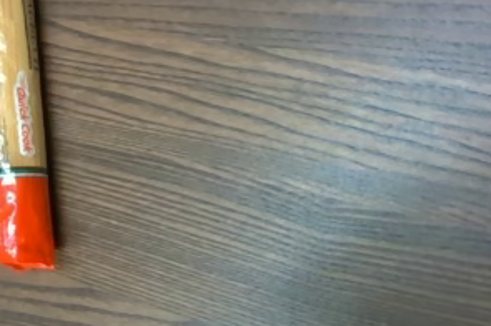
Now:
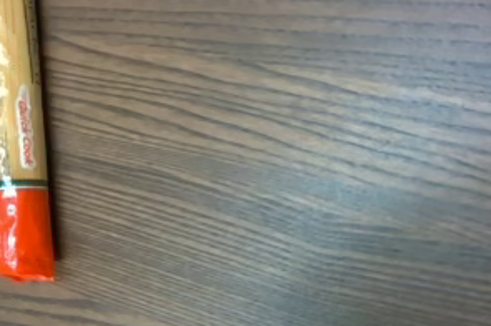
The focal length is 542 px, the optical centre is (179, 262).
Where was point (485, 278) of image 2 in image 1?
[488, 263]
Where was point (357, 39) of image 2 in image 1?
[359, 21]
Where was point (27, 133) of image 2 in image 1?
[26, 120]
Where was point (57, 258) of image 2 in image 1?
[57, 246]
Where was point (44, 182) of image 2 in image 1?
[43, 169]
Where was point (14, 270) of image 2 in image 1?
[14, 258]
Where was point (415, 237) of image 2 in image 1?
[418, 221]
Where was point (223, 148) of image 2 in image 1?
[224, 134]
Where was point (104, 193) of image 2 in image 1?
[103, 180]
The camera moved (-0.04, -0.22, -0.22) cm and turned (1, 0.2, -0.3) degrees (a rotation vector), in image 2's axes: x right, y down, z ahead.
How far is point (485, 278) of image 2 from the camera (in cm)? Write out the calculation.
In image 1: (488, 263)
Lens distortion: small
Without the rotation = (488, 263) rotated by (-1, -0.2, 0.3) degrees = (486, 274)
Disparity in y = 274 - 278 = -4 px, too small to triangulate
Depth by eye ≈ 27.6 cm
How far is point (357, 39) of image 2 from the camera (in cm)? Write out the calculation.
In image 1: (359, 21)
Lens distortion: small
Without the rotation = (359, 21) rotated by (-1, -0.2, 0.3) degrees = (357, 33)
Disparity in y = 33 - 39 = -6 px, too small to triangulate
Depth by eye ≈ 28.5 cm
